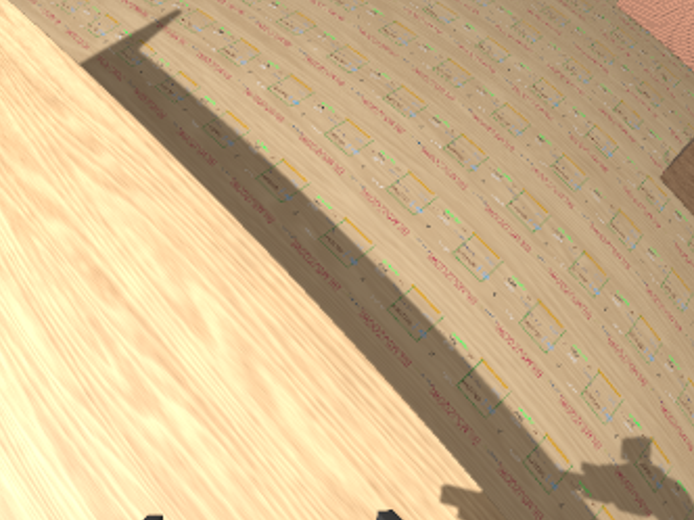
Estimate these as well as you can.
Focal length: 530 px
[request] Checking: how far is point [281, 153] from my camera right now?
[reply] approx. 1.28 m
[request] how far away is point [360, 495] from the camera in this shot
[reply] approx. 0.38 m
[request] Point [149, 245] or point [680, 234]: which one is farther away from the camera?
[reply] point [680, 234]
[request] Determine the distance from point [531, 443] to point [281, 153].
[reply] approx. 0.88 m
